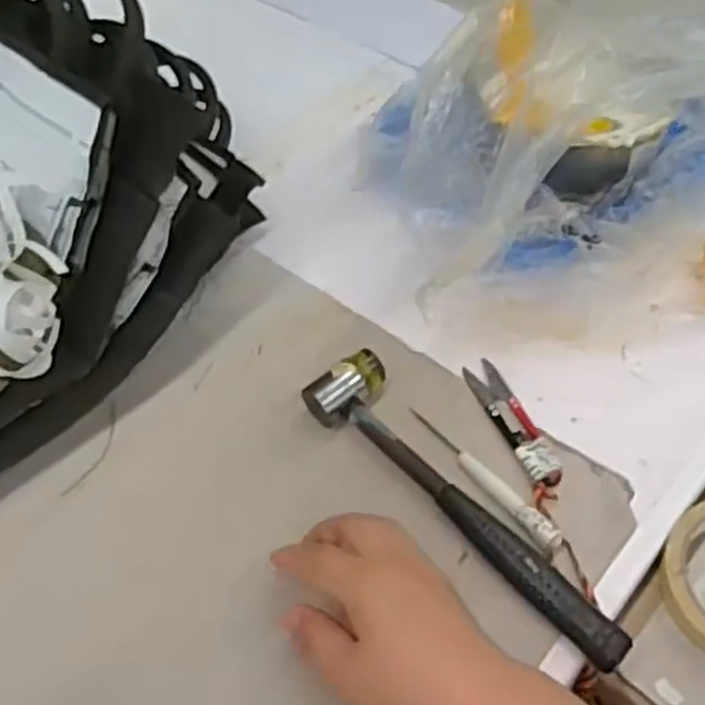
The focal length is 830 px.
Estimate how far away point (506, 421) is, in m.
0.52
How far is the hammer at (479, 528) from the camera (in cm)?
48.5
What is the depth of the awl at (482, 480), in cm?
49.1
